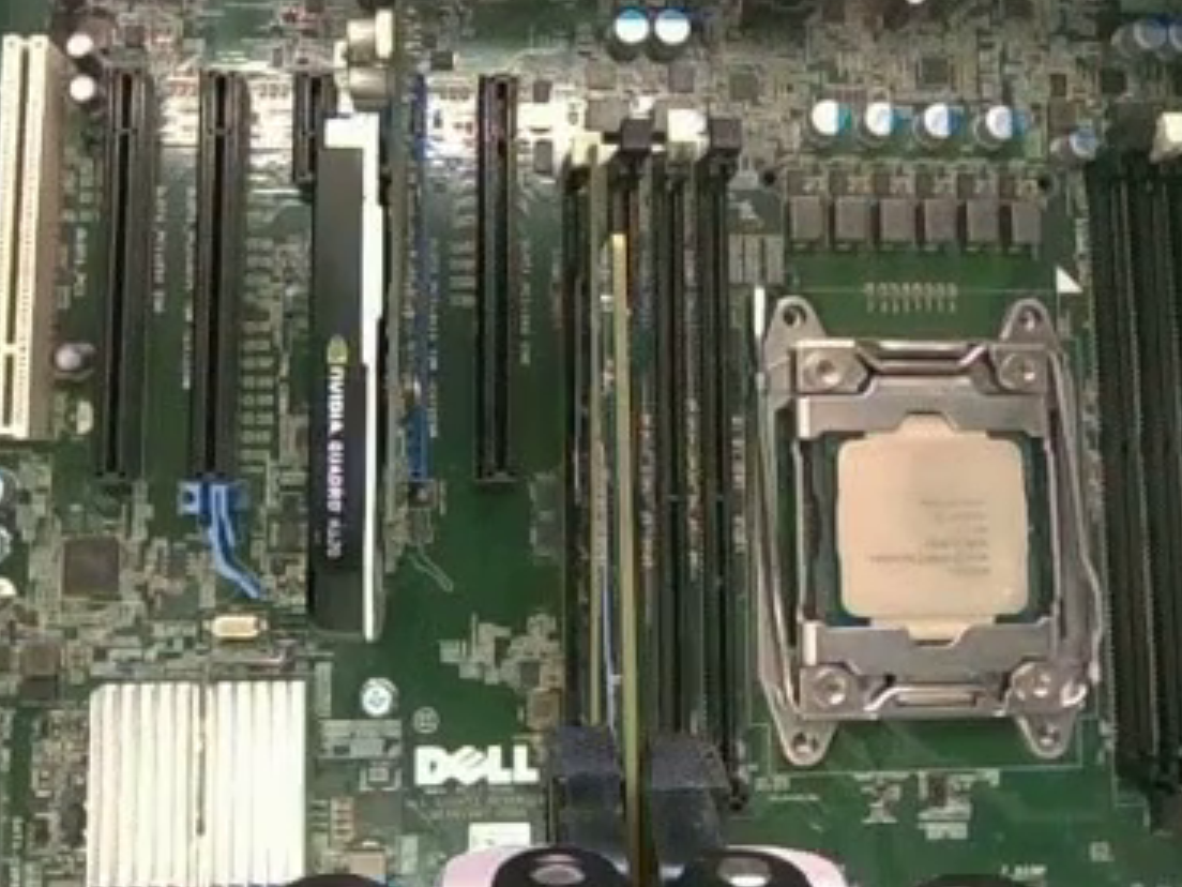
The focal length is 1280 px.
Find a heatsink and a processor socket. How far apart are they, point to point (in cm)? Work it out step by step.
Heatsink: pixel (200, 782), depth ≈ 25.9 cm
Processor socket: pixel (933, 525), depth ≈ 28.0 cm
Difference across the image ≈ 16.3 cm
Depth difference = 28.0 − 25.9 = 2.1 cm
Distance = √(difference across the image² + depth difference²) = √(16.3² + 2.1²) = 16.4 cm
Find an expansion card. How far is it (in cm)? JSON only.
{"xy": [348, 384], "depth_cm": 21.2}
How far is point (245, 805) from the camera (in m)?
0.26
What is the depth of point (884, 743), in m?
0.28
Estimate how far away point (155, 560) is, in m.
0.27
